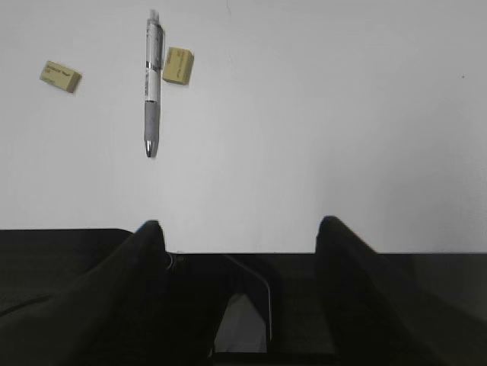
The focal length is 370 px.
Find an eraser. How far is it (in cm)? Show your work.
Location: (56, 74)
Edges: (56, 86), (65, 66)
Size in the image = √((65 − 56)² + (86 − 66)²) = 22 px
True size ≈ 2.1 cm
Depth = focal length × true size ÷ size in the image = 370 × 2.1 ÷ 22 = 35.3 cm
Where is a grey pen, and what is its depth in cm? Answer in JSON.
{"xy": [154, 30], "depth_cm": 36.0}
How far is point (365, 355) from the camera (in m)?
0.081
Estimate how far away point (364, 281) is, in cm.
8.3
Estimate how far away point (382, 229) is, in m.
0.329
